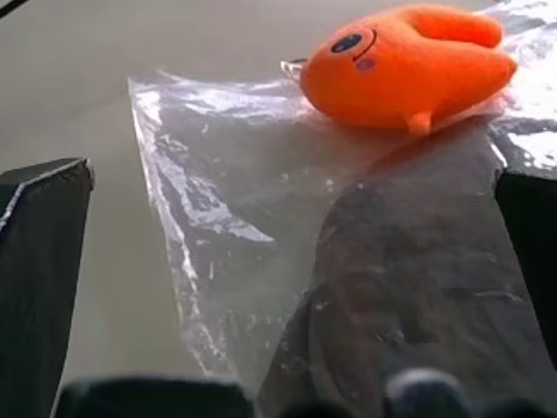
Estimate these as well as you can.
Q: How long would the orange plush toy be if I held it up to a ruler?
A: 0.101 m.
